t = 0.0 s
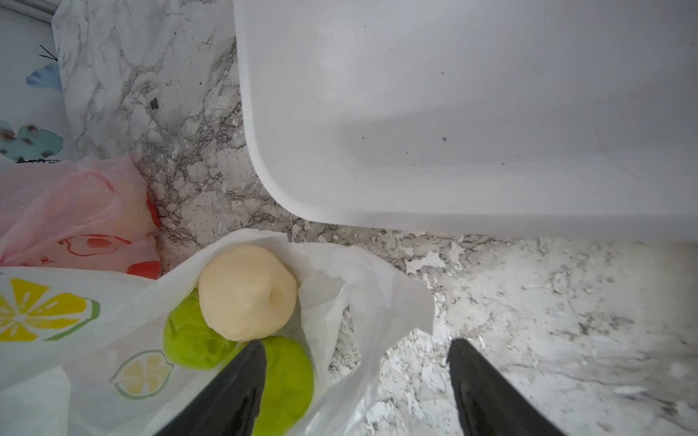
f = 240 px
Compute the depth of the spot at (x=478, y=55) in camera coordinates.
14.2 centimetres.
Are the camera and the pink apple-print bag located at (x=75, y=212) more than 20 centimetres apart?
Yes.
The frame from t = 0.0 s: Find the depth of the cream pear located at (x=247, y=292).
16.5 centimetres.
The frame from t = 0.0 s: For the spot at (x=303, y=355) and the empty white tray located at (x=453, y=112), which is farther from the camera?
The spot at (x=303, y=355).
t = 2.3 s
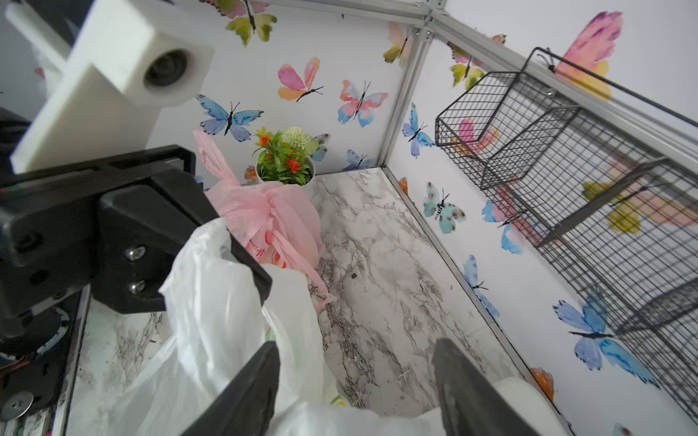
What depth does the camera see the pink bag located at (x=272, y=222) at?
41.4 centimetres.
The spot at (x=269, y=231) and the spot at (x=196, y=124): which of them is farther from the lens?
The spot at (x=196, y=124).
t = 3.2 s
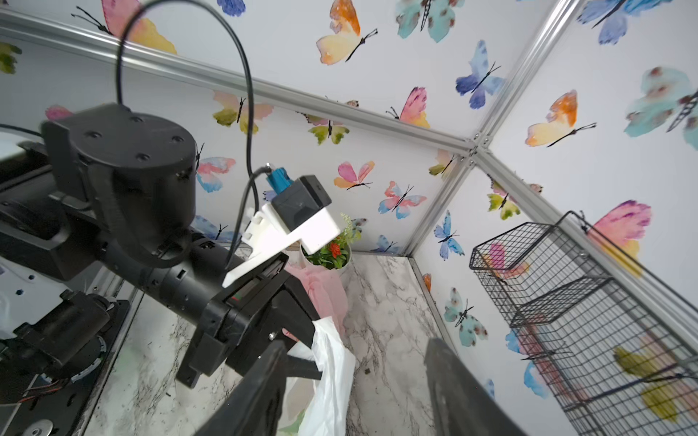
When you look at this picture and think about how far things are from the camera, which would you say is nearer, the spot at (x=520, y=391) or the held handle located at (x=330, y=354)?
The held handle located at (x=330, y=354).
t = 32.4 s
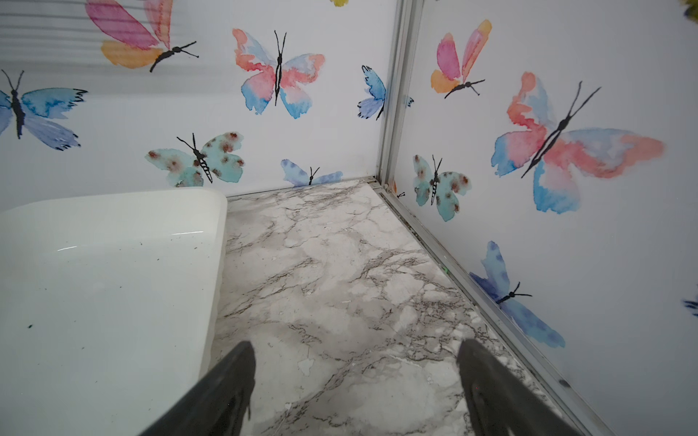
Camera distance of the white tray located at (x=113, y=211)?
32.1 centimetres.
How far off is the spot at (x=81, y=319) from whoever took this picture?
25.5 centimetres.
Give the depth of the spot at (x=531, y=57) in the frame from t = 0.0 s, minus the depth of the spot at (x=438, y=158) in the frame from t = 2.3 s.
-50.7 centimetres.
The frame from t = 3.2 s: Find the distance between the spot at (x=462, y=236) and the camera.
68.9 centimetres.
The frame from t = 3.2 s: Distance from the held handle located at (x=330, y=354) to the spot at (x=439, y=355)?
10.2 centimetres.
